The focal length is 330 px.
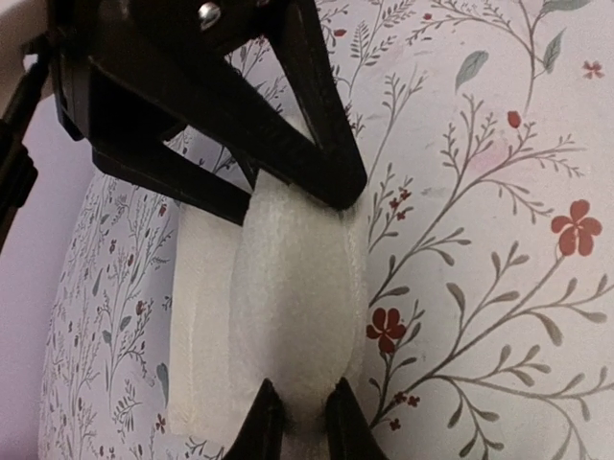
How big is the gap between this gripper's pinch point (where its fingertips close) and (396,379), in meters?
0.03

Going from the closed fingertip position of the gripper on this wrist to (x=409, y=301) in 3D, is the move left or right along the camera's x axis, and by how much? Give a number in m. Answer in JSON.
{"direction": "right", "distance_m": 0.036}

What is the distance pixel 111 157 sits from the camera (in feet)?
0.33

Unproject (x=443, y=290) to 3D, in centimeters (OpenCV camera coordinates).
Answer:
(4.6, 2.2, 10.1)

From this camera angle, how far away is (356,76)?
0.16m

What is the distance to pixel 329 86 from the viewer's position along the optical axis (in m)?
0.09

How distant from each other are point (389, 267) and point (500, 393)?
59 mm

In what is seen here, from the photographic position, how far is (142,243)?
9.63 inches

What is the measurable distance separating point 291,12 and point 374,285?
0.317ft

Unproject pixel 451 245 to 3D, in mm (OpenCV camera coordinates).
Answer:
(50, 7, 104)

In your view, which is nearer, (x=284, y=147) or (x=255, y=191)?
(x=284, y=147)

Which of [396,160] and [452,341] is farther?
[396,160]

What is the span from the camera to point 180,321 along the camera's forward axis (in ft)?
0.54

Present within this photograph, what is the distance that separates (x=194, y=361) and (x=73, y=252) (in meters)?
0.38

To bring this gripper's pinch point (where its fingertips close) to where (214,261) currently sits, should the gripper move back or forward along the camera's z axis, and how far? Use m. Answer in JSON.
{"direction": "forward", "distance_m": 0.065}

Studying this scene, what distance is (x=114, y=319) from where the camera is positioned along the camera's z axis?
23.8 centimetres

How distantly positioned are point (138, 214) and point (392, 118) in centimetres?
23.5

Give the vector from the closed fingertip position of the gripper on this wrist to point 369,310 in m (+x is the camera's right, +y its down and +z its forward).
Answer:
(0.023, -0.021, 0.021)

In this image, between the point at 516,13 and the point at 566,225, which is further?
the point at 516,13

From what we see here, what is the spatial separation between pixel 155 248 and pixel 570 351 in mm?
247

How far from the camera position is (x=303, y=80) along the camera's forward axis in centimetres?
9.1

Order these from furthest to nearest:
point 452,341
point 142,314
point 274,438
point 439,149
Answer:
1. point 142,314
2. point 439,149
3. point 452,341
4. point 274,438

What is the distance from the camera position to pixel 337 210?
0.10 metres

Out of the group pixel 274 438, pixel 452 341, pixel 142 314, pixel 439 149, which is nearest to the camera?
pixel 274 438

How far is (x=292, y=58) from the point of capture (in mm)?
91

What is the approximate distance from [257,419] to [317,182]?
6.1 centimetres

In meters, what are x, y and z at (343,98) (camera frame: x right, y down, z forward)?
(0.021, -0.067, 0.162)
